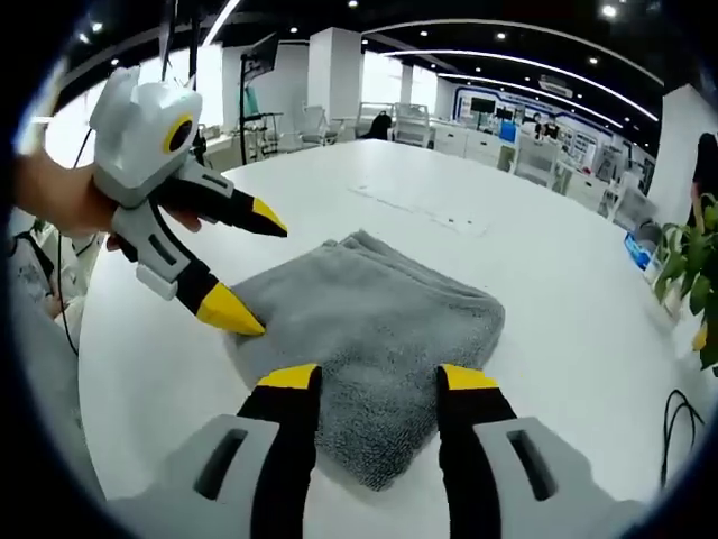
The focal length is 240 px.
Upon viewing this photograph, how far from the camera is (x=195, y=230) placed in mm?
171

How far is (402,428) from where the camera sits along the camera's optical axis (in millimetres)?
98

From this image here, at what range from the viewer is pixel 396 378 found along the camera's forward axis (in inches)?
4.79

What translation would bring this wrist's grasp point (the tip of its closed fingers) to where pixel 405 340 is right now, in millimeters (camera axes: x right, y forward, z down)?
(10, 14, -6)

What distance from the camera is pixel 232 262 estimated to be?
10.31 inches

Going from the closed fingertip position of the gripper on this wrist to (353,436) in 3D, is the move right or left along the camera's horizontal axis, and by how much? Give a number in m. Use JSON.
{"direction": "left", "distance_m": 0.020}

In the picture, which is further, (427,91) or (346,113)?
(427,91)

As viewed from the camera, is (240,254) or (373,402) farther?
(240,254)

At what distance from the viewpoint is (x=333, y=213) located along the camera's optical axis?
1.215 feet

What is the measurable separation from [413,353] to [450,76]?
8070 millimetres

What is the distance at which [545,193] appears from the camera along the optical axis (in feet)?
1.993

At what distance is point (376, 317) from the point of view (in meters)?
0.158

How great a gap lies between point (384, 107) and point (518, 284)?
3.028 meters

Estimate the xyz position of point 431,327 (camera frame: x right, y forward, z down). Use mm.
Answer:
(39, 150, 43)

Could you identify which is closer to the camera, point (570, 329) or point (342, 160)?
point (570, 329)

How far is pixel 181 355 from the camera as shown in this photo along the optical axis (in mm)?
151

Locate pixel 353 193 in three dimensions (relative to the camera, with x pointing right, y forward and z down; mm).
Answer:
(-34, 445, -131)

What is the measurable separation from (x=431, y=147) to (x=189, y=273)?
9.496ft

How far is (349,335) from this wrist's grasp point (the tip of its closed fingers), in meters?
0.032

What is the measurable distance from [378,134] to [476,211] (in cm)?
247.3

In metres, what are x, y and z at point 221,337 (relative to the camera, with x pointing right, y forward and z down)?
(-0.135, 0.175, 0.068)

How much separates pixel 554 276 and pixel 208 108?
16.214 ft

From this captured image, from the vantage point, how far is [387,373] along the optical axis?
12.5 centimetres

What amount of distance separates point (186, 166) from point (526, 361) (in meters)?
0.340

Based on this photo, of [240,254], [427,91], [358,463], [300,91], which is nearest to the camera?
[358,463]

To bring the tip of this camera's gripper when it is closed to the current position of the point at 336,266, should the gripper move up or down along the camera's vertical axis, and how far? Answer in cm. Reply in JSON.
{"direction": "up", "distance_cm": 5.1}

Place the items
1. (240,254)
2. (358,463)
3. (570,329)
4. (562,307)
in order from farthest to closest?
(240,254), (562,307), (570,329), (358,463)
